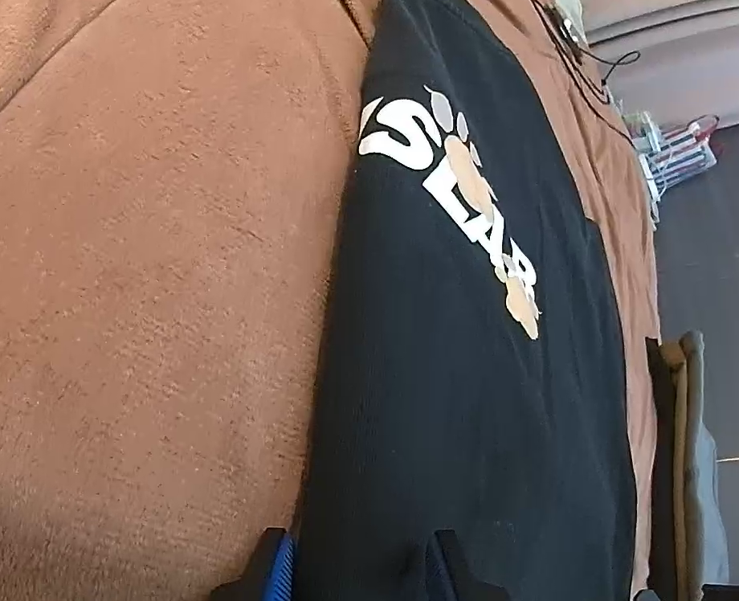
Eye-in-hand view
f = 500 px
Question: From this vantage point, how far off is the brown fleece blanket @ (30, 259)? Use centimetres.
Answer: The range from the camera to the brown fleece blanket @ (30, 259) is 8.6 centimeters.

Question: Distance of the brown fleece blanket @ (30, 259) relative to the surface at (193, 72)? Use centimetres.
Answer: The estimated distance from the brown fleece blanket @ (30, 259) to the surface at (193, 72) is 7.7 centimeters.

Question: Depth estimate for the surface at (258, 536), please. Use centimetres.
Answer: In camera coordinates, the surface at (258, 536) has a depth of 10.6 centimeters.

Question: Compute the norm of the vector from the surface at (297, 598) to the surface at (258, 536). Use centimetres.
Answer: The distance from the surface at (297, 598) to the surface at (258, 536) is 1.8 centimeters.

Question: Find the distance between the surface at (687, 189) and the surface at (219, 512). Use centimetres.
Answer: The 3D distance between the surface at (687, 189) and the surface at (219, 512) comes to 201.2 centimeters.

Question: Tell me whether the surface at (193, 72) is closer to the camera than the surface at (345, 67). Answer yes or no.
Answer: Yes.

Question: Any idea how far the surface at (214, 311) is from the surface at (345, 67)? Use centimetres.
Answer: Measured point to point, the surface at (214, 311) and the surface at (345, 67) are 13.0 centimeters apart.

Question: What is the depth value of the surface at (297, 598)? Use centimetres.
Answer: The surface at (297, 598) is at a depth of 10.2 centimeters.

